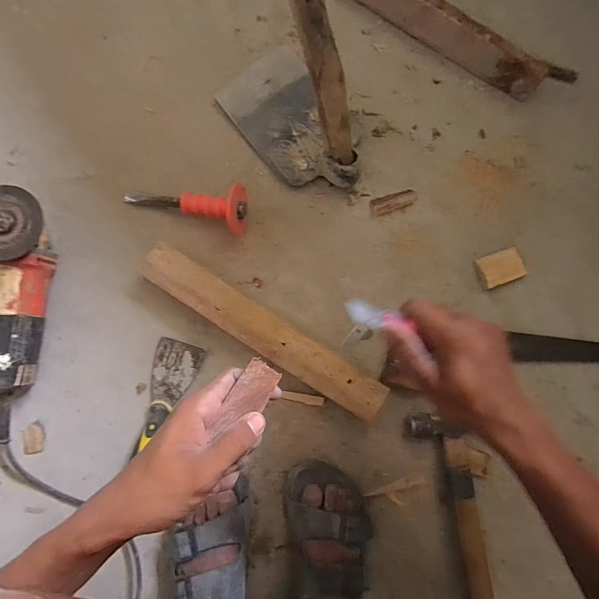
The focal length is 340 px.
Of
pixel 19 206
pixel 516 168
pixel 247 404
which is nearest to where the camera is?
pixel 247 404

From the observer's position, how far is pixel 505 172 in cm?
59.0

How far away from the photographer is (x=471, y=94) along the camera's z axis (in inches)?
23.89

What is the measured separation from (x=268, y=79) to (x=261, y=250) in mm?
303

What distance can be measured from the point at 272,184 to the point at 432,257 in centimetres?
29.5

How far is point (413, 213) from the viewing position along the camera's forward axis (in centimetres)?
57.7

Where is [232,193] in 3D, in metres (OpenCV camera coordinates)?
(-0.096, -0.153, 0.484)

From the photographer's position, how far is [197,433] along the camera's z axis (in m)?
0.242

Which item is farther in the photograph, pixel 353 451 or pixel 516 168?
pixel 516 168

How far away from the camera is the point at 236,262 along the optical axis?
544 millimetres

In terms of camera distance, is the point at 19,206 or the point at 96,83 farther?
the point at 96,83

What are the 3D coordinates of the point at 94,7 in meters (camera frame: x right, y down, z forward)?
(-0.355, -0.507, 0.584)

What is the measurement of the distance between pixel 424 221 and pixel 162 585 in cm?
68.3

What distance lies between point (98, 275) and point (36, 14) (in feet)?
1.527

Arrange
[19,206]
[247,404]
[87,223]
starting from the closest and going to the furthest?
[247,404] → [19,206] → [87,223]

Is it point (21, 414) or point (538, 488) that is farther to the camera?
point (21, 414)

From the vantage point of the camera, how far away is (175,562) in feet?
1.433

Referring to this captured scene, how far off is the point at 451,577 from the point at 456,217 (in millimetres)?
548

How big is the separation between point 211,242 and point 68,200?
22.8 cm

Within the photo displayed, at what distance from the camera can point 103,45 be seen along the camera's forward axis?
0.575m

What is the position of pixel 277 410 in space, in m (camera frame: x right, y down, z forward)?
(-0.035, 0.172, 0.523)

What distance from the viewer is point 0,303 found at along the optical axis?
452 mm

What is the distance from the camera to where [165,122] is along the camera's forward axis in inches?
22.30
